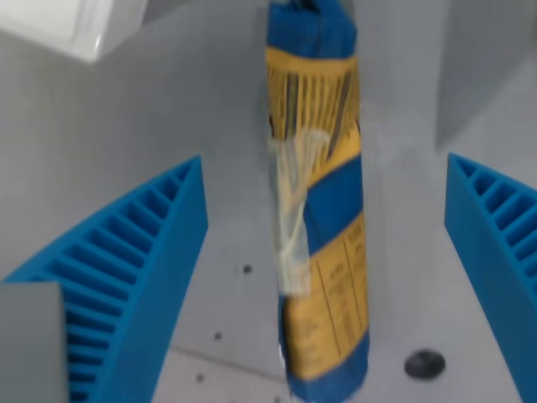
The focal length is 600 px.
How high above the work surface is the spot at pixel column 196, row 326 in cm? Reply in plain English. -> It's 0.0 cm up.
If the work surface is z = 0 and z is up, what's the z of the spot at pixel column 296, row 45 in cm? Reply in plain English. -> Its height is 3.3 cm.
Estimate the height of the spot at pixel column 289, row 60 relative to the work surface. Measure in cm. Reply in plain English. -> Its height is 3.2 cm.
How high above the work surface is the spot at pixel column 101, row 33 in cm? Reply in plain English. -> It's 4.5 cm up.
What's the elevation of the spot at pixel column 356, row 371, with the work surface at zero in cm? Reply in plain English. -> Its height is 2.5 cm.
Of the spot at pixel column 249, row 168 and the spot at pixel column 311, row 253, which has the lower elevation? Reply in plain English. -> The spot at pixel column 249, row 168 is lower.
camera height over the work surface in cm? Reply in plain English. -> The camera is at 20.0 cm.
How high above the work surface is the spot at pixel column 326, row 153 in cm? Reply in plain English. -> It's 2.7 cm up.
